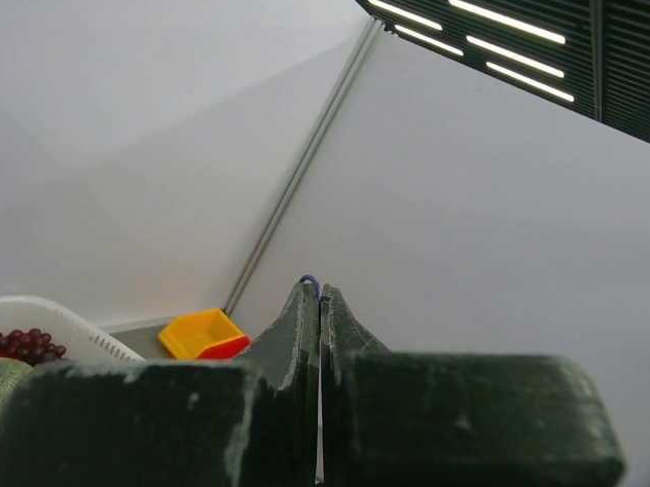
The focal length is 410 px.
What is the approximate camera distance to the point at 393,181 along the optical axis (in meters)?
0.989

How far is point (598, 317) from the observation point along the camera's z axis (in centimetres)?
75.7

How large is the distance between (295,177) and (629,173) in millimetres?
759

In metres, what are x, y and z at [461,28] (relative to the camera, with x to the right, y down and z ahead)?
(1.378, -2.179, 4.047)

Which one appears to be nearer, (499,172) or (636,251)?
(636,251)

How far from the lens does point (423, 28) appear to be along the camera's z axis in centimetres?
425.2

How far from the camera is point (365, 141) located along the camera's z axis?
1.031 metres

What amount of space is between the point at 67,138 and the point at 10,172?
100mm

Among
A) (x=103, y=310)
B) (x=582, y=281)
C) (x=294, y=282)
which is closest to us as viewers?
(x=582, y=281)

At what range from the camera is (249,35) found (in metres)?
0.802

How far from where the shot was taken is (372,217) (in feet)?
3.346

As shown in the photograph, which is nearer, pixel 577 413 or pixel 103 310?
pixel 577 413

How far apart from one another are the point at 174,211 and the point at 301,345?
2.989 ft

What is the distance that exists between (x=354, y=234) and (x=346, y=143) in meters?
0.242

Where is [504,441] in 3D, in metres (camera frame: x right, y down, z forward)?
(0.014, 0.015, 0.030)

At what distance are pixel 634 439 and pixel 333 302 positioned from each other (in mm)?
897

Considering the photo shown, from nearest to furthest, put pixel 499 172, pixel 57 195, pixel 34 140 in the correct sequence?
pixel 34 140 < pixel 57 195 < pixel 499 172

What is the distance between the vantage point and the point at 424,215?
0.946 m

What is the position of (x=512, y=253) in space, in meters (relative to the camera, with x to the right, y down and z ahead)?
(0.393, 0.021, 0.839)

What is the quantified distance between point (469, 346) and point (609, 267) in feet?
1.035

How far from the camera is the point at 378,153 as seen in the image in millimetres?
1011

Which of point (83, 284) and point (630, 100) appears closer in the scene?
point (83, 284)

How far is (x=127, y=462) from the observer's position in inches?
1.16
